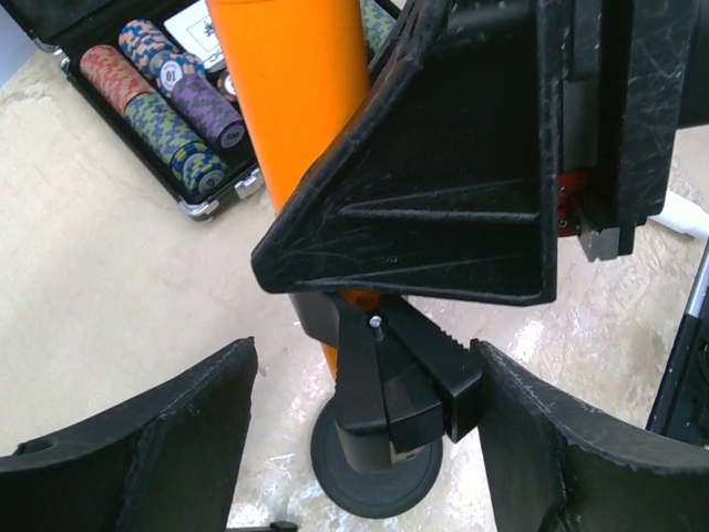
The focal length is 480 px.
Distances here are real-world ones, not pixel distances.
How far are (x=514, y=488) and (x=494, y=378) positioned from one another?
0.025m

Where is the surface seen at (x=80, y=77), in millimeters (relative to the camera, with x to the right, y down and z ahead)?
(-257, -178, 464)

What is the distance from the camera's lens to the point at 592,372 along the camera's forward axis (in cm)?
42.7

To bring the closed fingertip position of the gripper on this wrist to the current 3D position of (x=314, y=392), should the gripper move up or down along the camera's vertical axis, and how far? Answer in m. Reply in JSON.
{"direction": "down", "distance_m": 0.085}

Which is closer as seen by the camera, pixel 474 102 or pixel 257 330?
pixel 474 102

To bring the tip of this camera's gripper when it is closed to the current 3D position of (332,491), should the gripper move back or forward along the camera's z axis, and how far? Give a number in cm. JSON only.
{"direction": "forward", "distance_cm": 24.2}

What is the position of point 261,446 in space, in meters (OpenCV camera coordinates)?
(-0.077, 0.152, 0.404)

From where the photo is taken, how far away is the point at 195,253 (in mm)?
451

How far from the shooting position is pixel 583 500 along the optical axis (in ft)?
0.208

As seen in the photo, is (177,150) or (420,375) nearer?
(420,375)

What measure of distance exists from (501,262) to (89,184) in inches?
18.15

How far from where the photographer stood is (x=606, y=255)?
10.8 cm

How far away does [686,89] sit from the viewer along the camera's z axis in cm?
9.2

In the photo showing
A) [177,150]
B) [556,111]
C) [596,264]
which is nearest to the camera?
[556,111]

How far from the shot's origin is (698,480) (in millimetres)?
41

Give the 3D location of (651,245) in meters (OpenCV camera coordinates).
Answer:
(0.304, -0.021, 0.464)

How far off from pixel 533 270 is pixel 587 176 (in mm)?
26

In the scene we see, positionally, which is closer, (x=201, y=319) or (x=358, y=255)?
(x=358, y=255)

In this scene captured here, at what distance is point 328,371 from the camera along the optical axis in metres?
0.423

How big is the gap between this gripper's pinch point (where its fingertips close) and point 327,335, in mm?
14

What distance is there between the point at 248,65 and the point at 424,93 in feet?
0.140

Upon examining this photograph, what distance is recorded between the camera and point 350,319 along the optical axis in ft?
0.465

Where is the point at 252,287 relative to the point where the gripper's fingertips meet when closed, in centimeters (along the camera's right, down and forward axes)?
(-9.5, -0.6, 29.5)

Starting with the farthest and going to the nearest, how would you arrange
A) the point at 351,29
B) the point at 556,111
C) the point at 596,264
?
the point at 596,264 → the point at 351,29 → the point at 556,111

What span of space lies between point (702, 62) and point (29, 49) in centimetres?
60.8

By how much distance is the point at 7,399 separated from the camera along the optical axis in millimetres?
411

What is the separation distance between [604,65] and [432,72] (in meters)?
0.034
